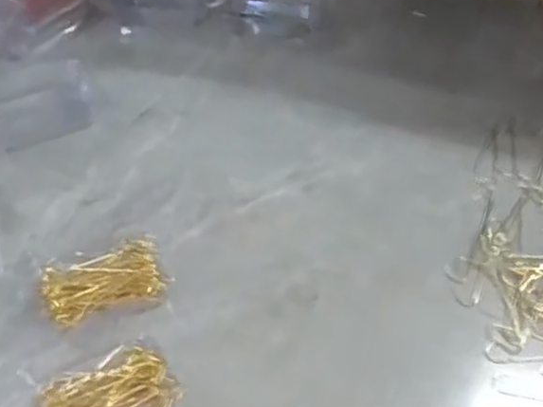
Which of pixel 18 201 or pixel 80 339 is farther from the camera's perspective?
pixel 18 201

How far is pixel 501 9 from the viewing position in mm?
625

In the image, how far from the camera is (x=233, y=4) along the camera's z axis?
599 mm

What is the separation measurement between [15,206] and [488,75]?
14.87 inches

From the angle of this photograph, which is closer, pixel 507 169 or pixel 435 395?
pixel 435 395

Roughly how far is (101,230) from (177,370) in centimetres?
11.3

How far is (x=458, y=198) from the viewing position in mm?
470

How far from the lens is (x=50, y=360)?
14.78 inches

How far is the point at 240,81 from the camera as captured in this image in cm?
54.0

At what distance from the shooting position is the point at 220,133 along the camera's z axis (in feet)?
1.641

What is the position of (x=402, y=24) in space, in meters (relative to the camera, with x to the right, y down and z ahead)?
(0.113, -0.155, 0.599)

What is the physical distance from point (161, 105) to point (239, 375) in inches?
9.00

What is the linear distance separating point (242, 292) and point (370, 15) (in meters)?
0.305

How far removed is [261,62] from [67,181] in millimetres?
190

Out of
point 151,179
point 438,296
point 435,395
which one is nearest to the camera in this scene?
point 435,395

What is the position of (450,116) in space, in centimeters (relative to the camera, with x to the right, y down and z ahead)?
(13.6, -6.6, 52.5)

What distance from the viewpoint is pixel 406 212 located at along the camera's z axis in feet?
1.498

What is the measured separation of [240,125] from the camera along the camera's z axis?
506 millimetres

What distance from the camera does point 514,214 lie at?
464 millimetres

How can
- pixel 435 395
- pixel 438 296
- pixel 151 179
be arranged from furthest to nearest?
pixel 151 179, pixel 438 296, pixel 435 395

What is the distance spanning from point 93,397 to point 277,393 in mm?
102

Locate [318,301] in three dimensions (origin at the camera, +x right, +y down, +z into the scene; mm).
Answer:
(29, 60, 411)
